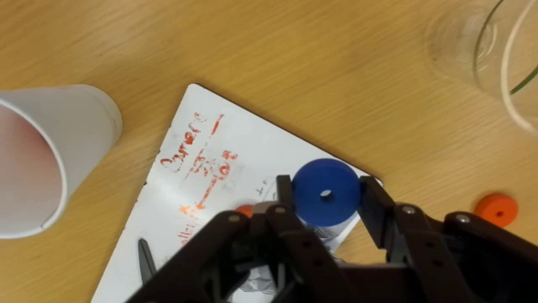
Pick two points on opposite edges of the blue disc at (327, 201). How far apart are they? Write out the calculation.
True span ≈ 3.6 cm
Endpoints: (322, 158), (331, 225)
Span in the image = sqrt((331 - 322)^2 + (225 - 158)^2) = 68 px
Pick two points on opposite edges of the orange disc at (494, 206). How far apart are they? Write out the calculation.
True span ≈ 3.8 cm
Endpoints: (480, 199), (515, 217)
Span in the image = sqrt((515 - 480)^2 + (217 - 199)^2) = 39 px
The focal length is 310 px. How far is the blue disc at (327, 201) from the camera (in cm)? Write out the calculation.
Distance = focal length * true span / span in the image = 310 * 3.6 / 68 = 16.4 cm
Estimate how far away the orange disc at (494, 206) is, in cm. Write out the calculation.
Distance = focal length * true span / span in the image = 310 * 3.8 / 39 = 30.2 cm
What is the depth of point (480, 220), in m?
0.118
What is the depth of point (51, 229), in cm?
31.1
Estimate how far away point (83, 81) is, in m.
0.257
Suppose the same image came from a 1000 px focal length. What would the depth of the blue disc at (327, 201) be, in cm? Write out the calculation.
Distance = focal length * true span / span in the image = 1000 * 3.6 / 68 = 52.9 cm
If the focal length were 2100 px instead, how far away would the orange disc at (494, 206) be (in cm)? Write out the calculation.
Distance = focal length * true span / span in the image = 2100 * 3.8 / 39 = 204.6 cm
